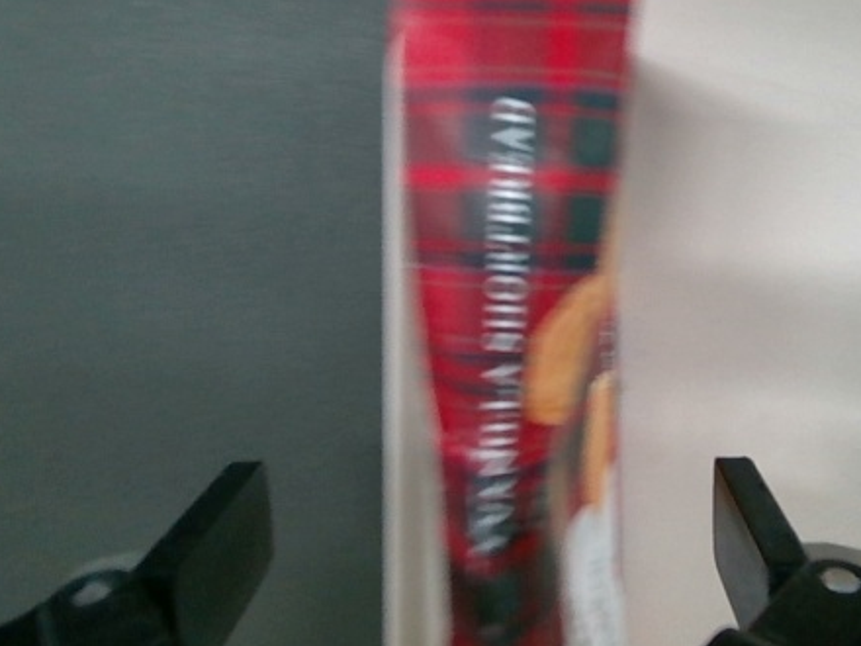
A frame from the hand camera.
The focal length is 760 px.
Calculate the end-effector-frame translation, excluding approach, that aligns the gripper with the long slim cardboard cookie box at <505, 312>.

right 0.6 centimetres, up 4.6 centimetres

